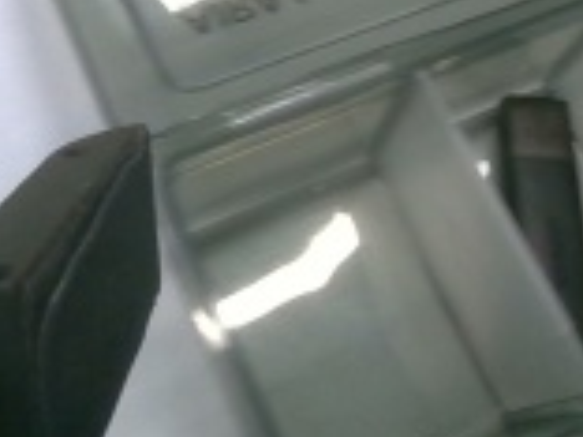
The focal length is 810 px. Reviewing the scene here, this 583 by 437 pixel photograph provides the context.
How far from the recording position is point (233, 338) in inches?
6.43

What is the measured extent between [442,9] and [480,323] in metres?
0.077

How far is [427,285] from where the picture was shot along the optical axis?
0.561 feet

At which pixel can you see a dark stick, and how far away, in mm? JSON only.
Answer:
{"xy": [543, 214], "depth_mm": 174}

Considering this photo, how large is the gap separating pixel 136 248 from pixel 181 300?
7.1 cm

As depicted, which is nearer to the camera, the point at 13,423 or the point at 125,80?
the point at 13,423

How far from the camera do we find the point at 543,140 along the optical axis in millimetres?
179

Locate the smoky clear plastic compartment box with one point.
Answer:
(330, 371)

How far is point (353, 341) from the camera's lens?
0.545ft

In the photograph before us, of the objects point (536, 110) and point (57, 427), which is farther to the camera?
point (536, 110)

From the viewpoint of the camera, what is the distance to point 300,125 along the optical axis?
0.461 ft

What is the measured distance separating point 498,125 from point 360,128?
4.1cm

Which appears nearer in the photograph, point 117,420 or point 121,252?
point 121,252

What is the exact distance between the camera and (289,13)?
18.5 centimetres

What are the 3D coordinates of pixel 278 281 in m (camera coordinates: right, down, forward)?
(-0.002, 0.013, 0.168)

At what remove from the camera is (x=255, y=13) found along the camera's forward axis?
0.605ft

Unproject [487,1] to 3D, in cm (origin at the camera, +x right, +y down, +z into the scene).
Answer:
(4.9, -5.4, 19.4)

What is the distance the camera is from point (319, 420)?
161 millimetres

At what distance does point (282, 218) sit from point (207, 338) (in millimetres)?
29
